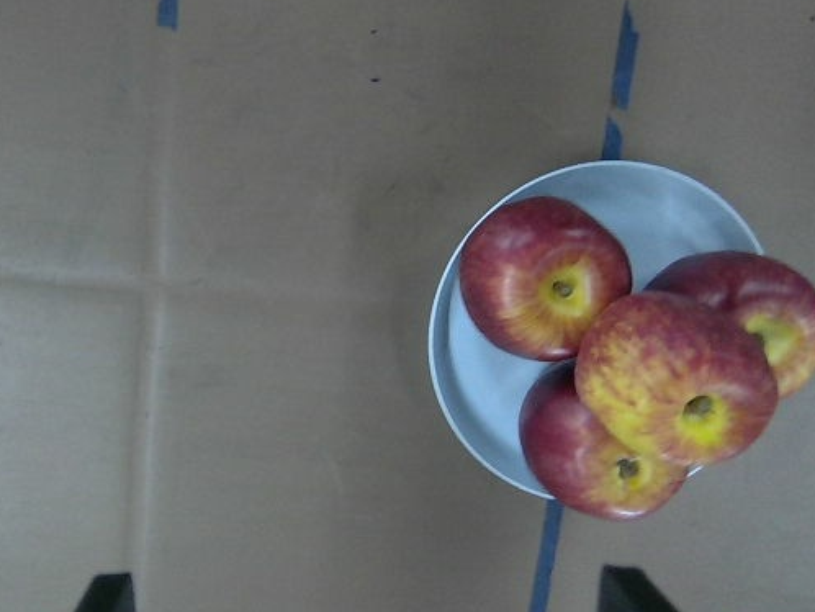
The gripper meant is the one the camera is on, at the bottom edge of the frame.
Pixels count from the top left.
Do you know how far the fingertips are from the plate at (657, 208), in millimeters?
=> The distance from the fingertips to the plate at (657, 208) is 306 millimeters.
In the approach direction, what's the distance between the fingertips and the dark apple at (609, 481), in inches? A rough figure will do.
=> The gripper's remaining advance to be level with the dark apple at (609, 481) is 7 inches.
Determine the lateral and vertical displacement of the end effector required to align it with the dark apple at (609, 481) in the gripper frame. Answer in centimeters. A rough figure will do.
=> Aligning the claw with the dark apple at (609, 481) in the gripper frame takes 12 centimeters right and 3 centimeters down.
